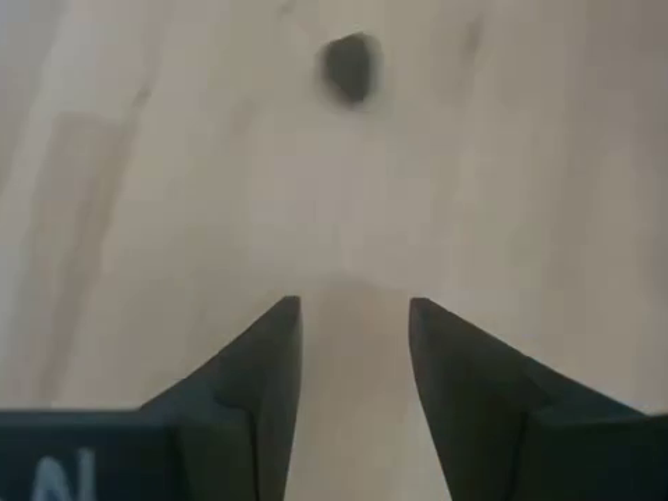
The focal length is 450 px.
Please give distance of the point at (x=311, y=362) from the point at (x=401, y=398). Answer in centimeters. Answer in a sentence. I get 4.0 cm.
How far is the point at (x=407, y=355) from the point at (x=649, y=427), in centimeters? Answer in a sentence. It's about 14.5 cm.
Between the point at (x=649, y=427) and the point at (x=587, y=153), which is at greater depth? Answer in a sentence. The point at (x=587, y=153) is more distant.
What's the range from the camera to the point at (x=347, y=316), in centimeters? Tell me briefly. Somewhere near 18.7 cm.
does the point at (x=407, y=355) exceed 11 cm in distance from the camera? yes
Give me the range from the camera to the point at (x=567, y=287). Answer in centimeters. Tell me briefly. Somewhere near 19.5 cm.
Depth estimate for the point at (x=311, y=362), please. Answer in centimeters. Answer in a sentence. The depth is 18.3 cm.
